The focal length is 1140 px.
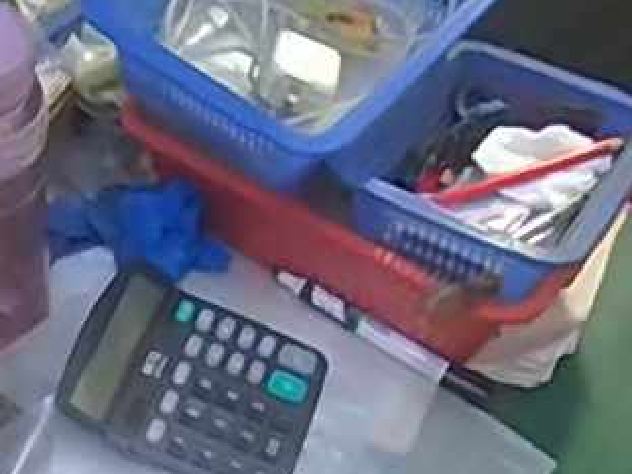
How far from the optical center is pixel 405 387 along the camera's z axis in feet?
2.52

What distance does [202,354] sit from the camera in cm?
71.3

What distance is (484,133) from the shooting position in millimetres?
824

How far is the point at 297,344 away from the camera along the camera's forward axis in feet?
2.42

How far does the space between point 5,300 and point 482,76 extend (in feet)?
1.27

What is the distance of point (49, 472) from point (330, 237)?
23.2cm

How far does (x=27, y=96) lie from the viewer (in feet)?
2.02

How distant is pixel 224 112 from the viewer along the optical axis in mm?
681

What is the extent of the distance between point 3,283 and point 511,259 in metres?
0.32

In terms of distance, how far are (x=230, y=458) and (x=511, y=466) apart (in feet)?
0.61

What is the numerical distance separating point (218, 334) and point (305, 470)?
0.334 ft

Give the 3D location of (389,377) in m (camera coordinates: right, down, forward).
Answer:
(0.047, 0.093, 0.768)

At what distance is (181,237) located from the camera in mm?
781

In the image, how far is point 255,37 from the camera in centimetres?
83.3

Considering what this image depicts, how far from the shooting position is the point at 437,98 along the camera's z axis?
2.794ft

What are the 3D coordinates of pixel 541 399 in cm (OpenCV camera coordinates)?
(14.7, 10.8, 78.0)

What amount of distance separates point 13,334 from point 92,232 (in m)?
0.10

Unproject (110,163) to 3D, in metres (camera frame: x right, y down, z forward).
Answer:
(-0.161, -0.058, 0.886)
